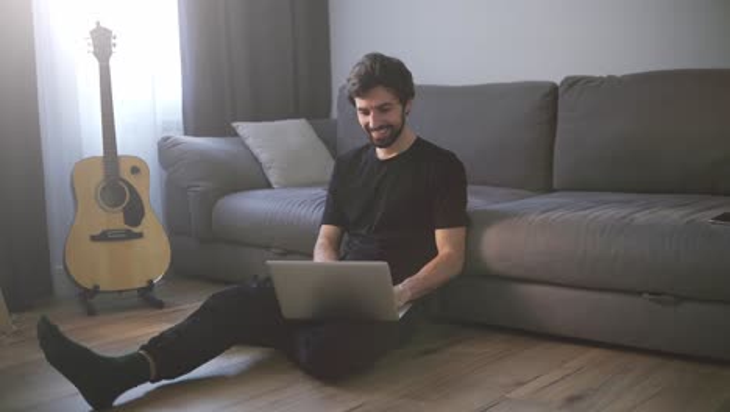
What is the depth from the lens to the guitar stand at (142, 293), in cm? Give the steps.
Edges: (81, 304), (157, 296)
Physical size parallel to the image plane ≈ 28.6 cm
Apparent size = sqrt((157 - 81)^2 + (304 - 296)^2) = 76 px
Focal length ≈ 790 px
Depth = focal length * physical size / apparent size = 790 * 28.6 / 76 = 297.3 cm
